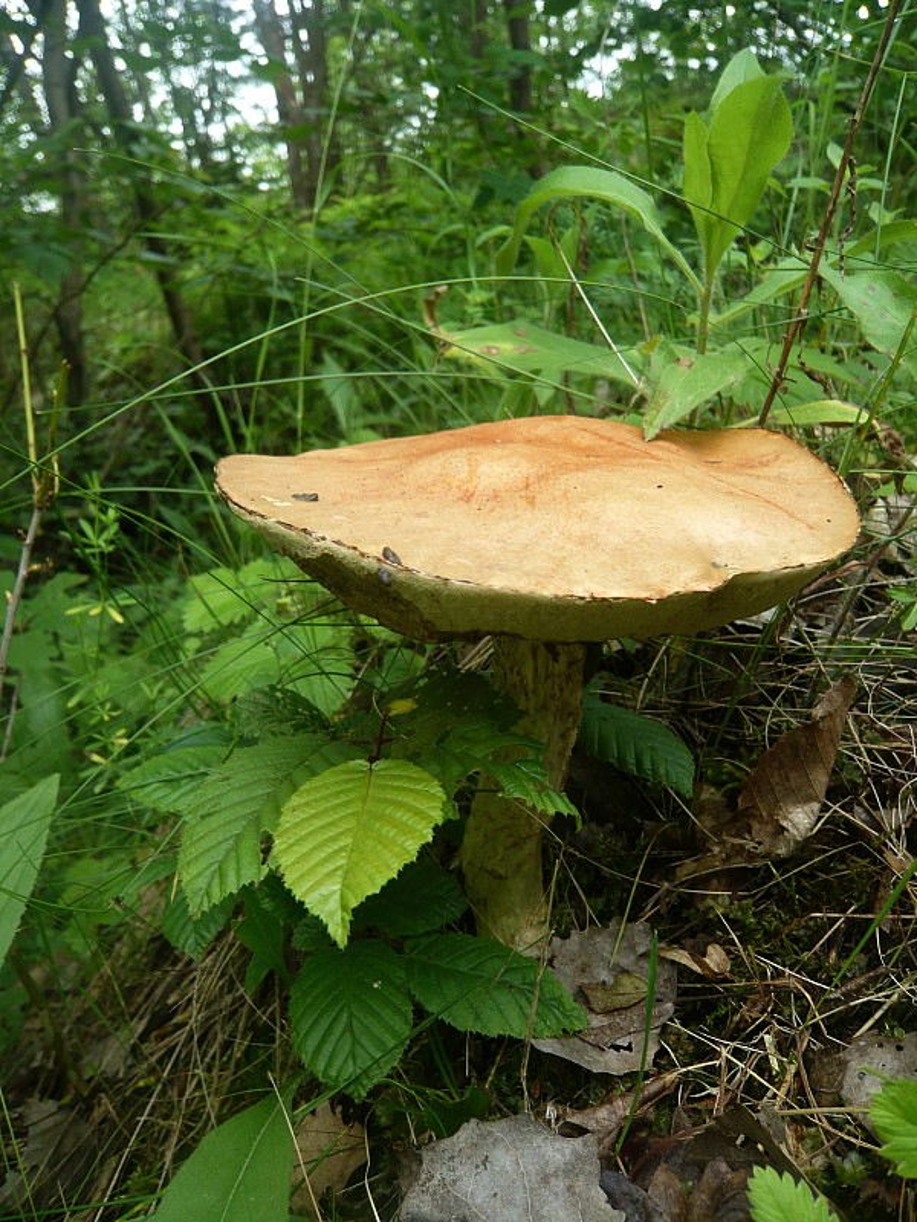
Query: Along the viewing direction, how far away is the lance-shaped leaf at <734, 161>? Roughly is fine.
Result: Roughly 28 cm.
Query: Hey, how wide's the mushroom stem at <511, 819>? Roughly is fine.
Result: Roughly 2 cm.
Query: Does the lance-shaped leaf at <734, 161> have a width larger than 5 cm? Answer yes or no.
Result: No.
